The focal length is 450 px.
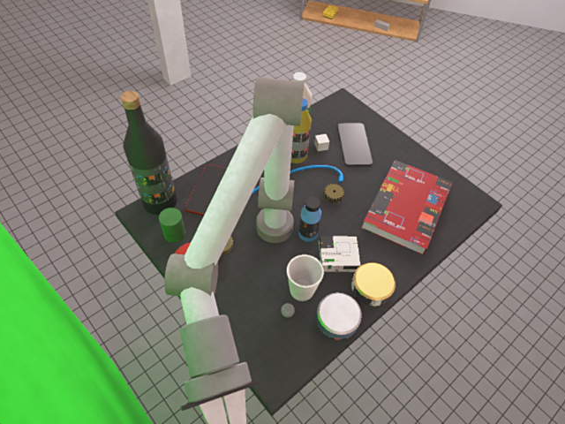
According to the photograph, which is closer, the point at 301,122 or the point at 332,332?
the point at 332,332

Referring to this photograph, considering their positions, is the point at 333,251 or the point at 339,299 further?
the point at 333,251

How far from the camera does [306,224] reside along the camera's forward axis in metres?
0.935

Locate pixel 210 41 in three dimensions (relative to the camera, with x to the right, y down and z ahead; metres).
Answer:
(-0.408, -0.965, 2.553)

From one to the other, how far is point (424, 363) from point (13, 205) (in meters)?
1.684

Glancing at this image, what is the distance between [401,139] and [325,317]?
0.575 meters

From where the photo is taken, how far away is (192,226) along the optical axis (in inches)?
39.20

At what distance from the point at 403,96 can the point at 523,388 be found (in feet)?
4.888

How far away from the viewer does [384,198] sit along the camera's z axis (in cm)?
103.3

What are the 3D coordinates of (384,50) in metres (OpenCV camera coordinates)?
(0.593, -0.936, 2.584)

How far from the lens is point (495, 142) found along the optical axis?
217.0 cm

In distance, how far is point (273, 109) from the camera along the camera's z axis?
2.016 ft

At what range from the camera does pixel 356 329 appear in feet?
2.786

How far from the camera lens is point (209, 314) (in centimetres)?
64.7

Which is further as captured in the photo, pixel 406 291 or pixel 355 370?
pixel 355 370

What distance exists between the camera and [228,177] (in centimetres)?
64.0

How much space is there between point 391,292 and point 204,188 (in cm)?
48.3
